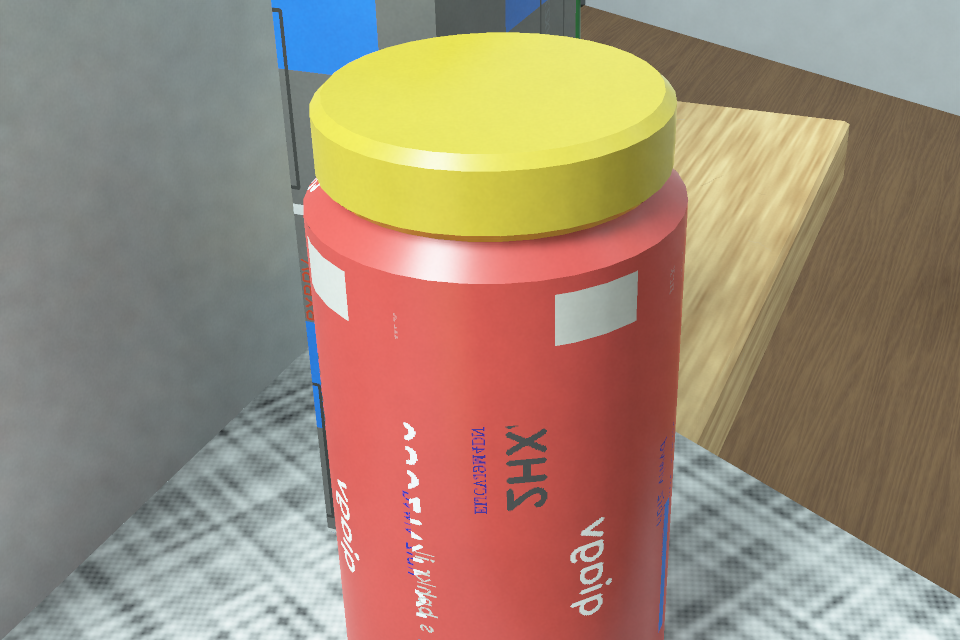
Would the jar @ (499, 336) be more than 0.17 m from the camera in this shot?
Yes
What depth does the camera see point (275, 128) at? Use meters.
0.386 m
Calculate the distance from point (465, 39) to the jar @ (499, 336). Use meters.
0.067 m
Measure how much further back point (60, 265) is relative to point (387, 112). Use meters.
0.091 m
Looking at this photo, what's the depth of point (602, 130)? Use meters.
0.210 m
What distance separates point (572, 381) from the camera? Use meters.
0.221 m
